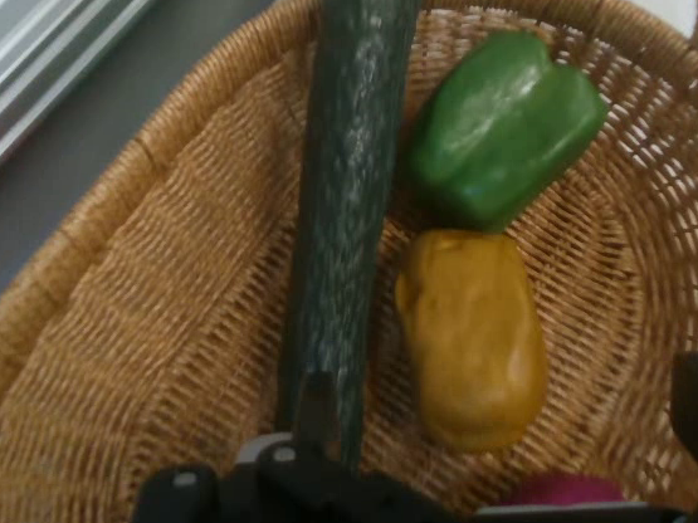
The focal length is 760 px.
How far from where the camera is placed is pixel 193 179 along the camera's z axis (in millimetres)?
330

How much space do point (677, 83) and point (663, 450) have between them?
0.15 meters

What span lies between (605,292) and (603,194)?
0.160 feet

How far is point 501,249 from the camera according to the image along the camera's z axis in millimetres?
299

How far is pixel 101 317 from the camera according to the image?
316 millimetres

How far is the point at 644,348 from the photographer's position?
0.33 meters

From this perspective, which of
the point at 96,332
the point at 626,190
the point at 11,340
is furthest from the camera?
the point at 626,190

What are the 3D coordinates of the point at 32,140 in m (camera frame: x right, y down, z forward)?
(-0.163, -0.063, 0.398)

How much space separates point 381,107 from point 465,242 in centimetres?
6.3

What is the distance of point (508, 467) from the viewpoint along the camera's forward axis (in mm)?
316

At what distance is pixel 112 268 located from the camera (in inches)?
12.31

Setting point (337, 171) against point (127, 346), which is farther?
point (127, 346)

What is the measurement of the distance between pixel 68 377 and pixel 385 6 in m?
0.19

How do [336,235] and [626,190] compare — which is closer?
[336,235]

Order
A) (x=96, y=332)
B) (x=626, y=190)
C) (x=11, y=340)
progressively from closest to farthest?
(x=11, y=340)
(x=96, y=332)
(x=626, y=190)

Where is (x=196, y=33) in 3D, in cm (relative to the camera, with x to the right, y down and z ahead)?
(-8.3, -12.5, 41.9)

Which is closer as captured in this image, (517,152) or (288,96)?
(517,152)

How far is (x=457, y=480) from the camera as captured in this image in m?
0.32

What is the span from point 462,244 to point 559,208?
0.267 ft

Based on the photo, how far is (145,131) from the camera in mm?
302

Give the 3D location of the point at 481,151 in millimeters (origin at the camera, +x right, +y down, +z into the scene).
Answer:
(54, -45, 309)

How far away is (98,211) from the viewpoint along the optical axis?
29.5 cm

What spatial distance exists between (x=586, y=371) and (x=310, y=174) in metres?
0.15
